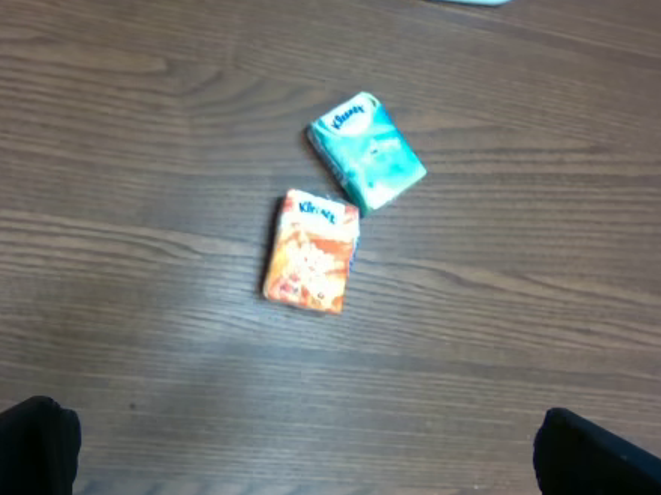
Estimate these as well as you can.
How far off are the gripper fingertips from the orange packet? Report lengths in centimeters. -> 22.8 centimetres.
